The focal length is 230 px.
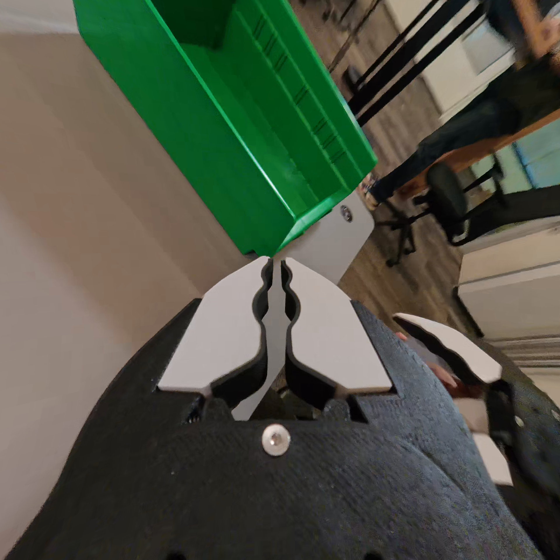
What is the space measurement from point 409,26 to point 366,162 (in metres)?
3.02

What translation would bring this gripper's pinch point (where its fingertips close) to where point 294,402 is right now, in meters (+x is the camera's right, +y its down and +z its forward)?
(0.026, 0.218, 0.255)

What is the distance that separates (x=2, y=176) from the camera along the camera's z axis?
16.7 centimetres

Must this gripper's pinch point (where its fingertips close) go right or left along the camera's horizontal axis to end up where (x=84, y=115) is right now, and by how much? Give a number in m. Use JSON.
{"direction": "left", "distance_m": 0.174}

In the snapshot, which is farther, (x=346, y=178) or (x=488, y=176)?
(x=488, y=176)

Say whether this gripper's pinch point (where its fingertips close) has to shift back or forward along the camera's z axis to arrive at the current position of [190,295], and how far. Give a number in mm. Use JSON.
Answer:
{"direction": "forward", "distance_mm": 79}

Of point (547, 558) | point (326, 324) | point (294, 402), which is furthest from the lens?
point (294, 402)

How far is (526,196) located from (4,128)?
2.29 metres

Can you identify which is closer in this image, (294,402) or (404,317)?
(404,317)

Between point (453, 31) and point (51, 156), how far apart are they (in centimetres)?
256.2

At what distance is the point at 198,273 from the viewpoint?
233 millimetres

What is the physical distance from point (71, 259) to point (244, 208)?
5.51 inches

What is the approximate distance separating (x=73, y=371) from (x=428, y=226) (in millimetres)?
3330

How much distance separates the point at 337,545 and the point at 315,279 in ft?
0.27

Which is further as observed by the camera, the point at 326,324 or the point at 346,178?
the point at 346,178

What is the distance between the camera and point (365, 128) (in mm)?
2429

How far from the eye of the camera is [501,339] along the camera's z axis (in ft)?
7.98

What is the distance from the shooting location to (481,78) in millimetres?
4564

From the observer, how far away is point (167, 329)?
82 mm

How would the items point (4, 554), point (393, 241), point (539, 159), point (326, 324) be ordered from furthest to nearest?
point (539, 159)
point (393, 241)
point (4, 554)
point (326, 324)

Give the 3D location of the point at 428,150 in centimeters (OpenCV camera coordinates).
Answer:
(101.3, -88.0, 159.8)

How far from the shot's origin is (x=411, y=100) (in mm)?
3912

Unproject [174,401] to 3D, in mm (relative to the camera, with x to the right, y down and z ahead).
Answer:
(-27, 32, 61)

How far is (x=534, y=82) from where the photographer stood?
1231mm

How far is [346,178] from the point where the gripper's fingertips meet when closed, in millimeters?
255

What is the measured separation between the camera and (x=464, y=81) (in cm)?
468.3

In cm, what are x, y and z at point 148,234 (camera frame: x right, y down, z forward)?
(-12.1, -4.2, 21.5)
